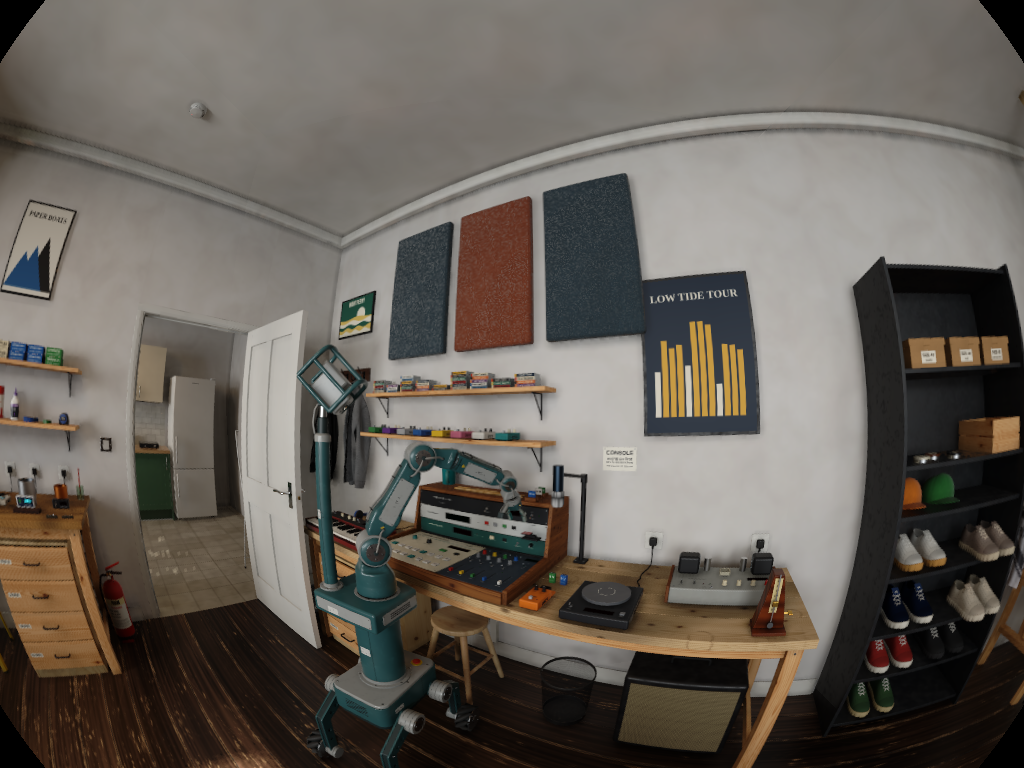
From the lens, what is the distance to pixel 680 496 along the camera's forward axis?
1.448 m

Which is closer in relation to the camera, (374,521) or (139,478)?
(374,521)

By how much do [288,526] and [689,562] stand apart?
2065 mm

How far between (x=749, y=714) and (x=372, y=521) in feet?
5.769

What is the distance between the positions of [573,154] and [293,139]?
66.06 inches

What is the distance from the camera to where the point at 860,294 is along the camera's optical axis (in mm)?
1024

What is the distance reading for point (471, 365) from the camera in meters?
2.068

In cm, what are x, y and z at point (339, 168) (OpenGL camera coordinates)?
(-113.3, 141.5, -191.6)

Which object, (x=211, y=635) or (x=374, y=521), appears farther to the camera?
(x=211, y=635)

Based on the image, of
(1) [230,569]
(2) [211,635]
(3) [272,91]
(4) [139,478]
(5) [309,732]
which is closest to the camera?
(5) [309,732]

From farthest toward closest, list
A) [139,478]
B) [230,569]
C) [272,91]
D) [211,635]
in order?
1. [139,478]
2. [230,569]
3. [211,635]
4. [272,91]

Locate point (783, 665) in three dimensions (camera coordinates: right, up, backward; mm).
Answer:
(841, -872, -658)

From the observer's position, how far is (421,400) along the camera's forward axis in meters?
2.238

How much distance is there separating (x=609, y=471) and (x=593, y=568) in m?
0.460

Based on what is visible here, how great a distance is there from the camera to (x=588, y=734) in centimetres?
107.2

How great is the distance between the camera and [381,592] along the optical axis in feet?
3.370

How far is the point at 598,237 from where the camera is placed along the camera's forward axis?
1.696 m

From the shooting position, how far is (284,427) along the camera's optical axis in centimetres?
179.3

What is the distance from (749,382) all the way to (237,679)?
293.4cm

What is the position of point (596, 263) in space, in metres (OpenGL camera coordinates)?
(0.415, 0.592, -1.692)

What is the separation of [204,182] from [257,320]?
46.13 inches

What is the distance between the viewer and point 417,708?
123.9cm

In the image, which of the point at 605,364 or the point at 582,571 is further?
the point at 605,364
